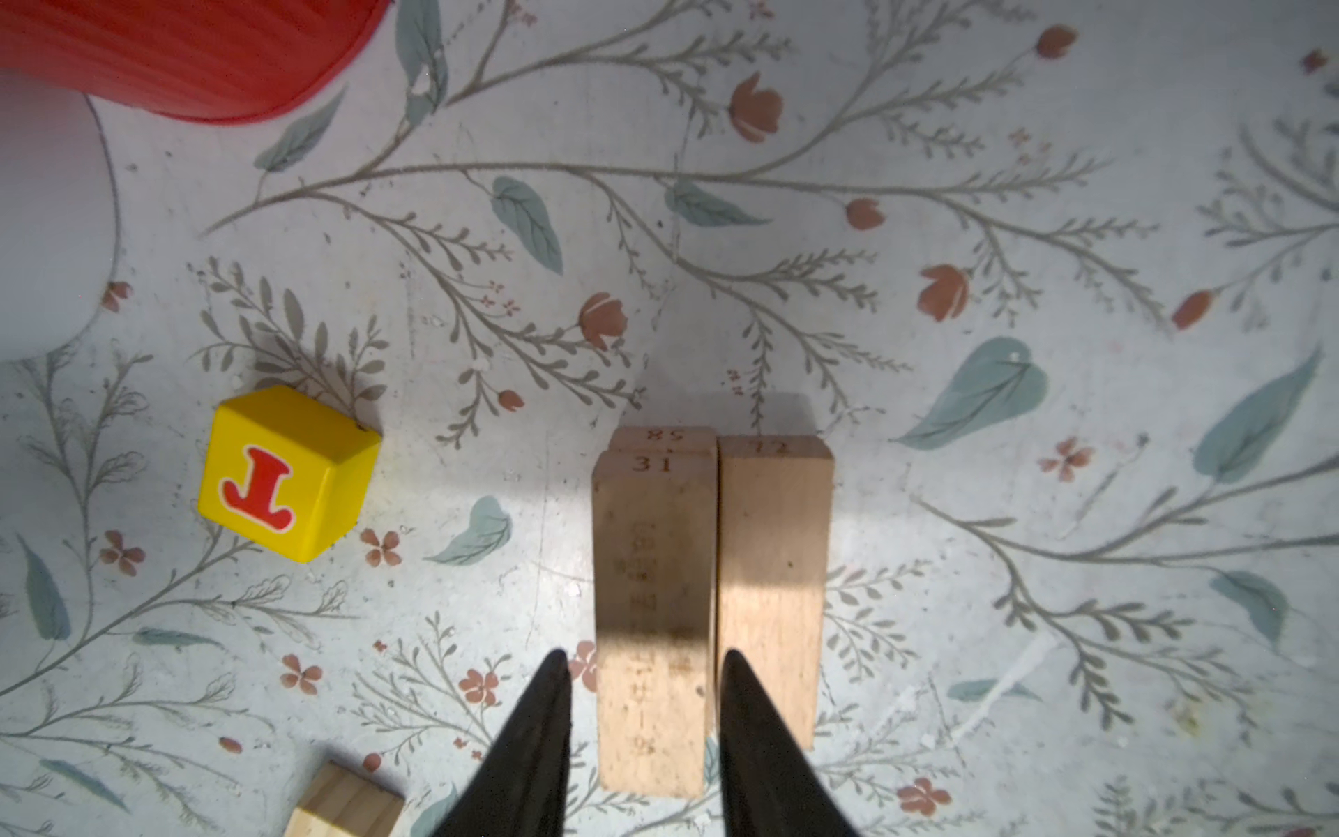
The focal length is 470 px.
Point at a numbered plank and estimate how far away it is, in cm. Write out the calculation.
Pixel: (653, 492)
Edges: (595, 623), (711, 625)
Size in pixels = √((711 - 595)² + (625 - 623)²) = 116 px
Real size ≈ 2.4 cm
Depth = focal length · real size / size in pixels = 470 · 2.4 / 116 = 9.7 cm
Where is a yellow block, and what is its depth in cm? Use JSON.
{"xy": [290, 460], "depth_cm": 10.8}
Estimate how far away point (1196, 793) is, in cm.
13.2
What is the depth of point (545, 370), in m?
0.12
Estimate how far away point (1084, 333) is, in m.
0.10
